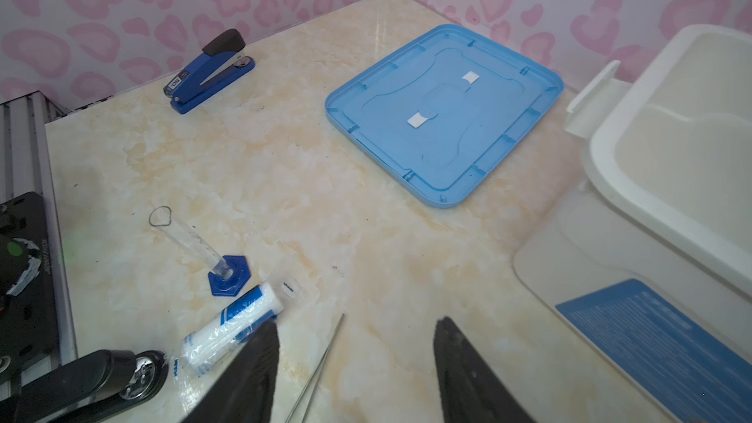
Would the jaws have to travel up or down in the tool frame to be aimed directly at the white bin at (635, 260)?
down
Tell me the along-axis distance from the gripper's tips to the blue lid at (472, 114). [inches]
13.7
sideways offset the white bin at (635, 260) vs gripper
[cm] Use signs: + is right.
17.6
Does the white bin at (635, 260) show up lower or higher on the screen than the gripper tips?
Higher
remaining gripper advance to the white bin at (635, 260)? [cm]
6.7
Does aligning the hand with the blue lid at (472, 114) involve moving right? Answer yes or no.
Yes
